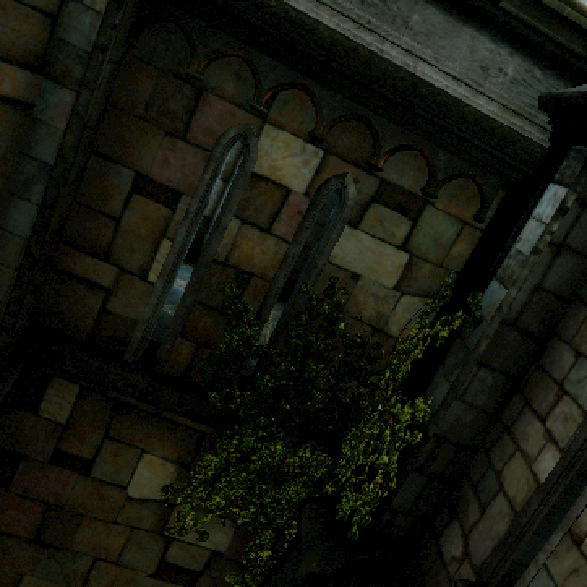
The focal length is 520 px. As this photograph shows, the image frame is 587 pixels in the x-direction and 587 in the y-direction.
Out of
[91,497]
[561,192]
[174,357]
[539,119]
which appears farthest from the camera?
[91,497]

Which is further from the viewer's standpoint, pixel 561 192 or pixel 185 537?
pixel 185 537

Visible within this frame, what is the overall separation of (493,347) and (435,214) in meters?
1.38

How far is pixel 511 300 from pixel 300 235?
1.95 meters

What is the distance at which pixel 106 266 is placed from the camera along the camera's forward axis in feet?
16.4

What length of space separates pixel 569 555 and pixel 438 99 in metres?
3.37

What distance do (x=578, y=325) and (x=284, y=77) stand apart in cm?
310

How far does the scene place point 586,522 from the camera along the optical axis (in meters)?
3.05

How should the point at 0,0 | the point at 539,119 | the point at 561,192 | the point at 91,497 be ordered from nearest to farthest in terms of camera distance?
the point at 0,0 → the point at 561,192 → the point at 539,119 → the point at 91,497

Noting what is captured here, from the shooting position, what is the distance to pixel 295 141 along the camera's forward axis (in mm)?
4540

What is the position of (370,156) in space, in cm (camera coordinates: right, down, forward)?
(71, -125, 456)

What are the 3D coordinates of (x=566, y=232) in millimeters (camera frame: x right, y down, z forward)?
(2103, -473, 3752)

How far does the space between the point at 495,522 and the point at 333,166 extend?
3.18 metres

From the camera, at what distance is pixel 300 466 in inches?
213

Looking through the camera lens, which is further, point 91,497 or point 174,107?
point 91,497

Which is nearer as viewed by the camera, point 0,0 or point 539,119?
point 0,0

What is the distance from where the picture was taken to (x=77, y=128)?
162 inches

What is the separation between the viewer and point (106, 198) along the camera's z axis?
4.77 m

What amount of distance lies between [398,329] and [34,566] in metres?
4.50

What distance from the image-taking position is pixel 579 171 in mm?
3651

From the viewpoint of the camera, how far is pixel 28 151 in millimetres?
4213

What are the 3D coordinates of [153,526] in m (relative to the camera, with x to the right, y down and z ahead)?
(-1.43, 2.42, 5.79)

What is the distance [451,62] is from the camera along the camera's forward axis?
4.17 metres
